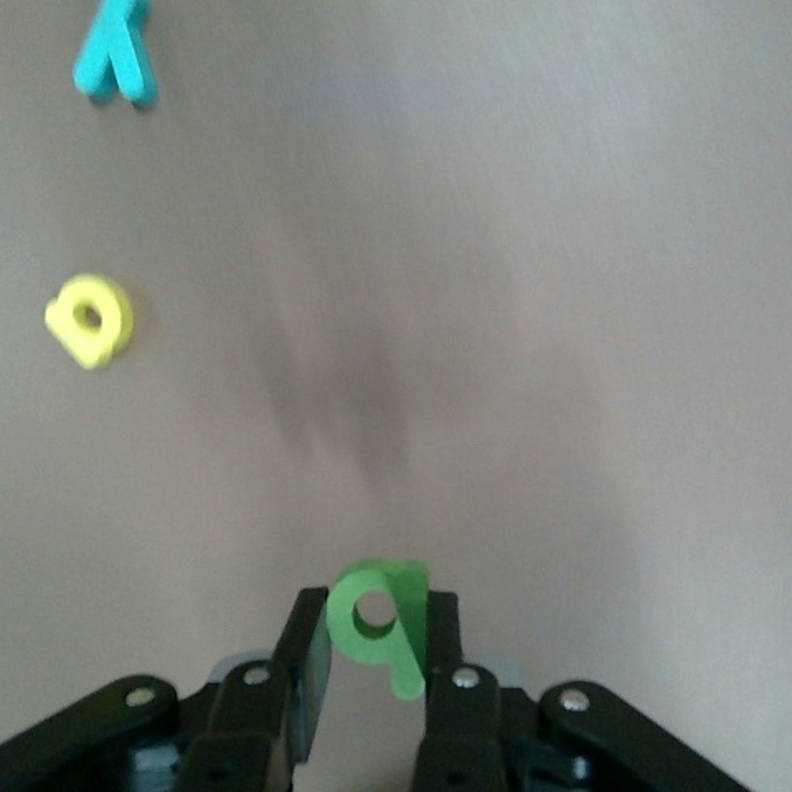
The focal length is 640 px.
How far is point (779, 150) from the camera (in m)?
0.18
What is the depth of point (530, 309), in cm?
19.8
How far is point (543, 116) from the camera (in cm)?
18.7
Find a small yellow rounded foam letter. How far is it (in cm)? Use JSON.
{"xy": [91, 314], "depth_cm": 21.9}
